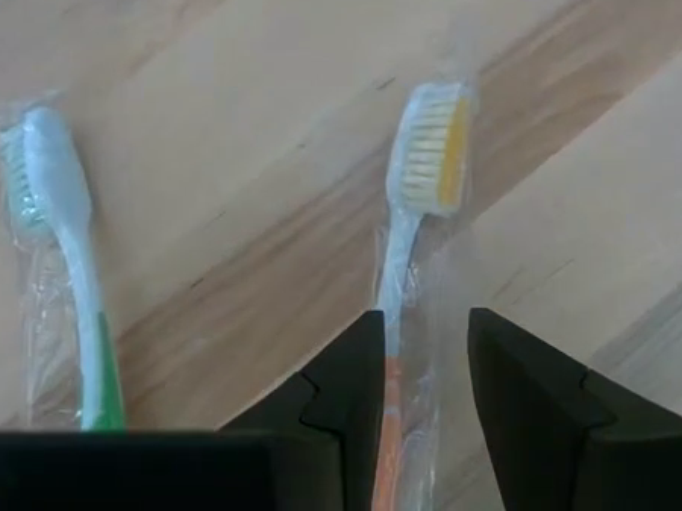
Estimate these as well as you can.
Compared with the jaws, the green-handled toothbrush at x=84, y=282 is off to the left.
The fingertips would draw even with the green-handled toothbrush at x=84, y=282 after a forward move of 0.7 inches.
To point straight at the wrapped orange-handled toothbrush at x=420, y=193, the robot's hand shifts in its camera picture up.
From the viewpoint of this photo, the wrapped orange-handled toothbrush at x=420, y=193 is 4.6 inches away.
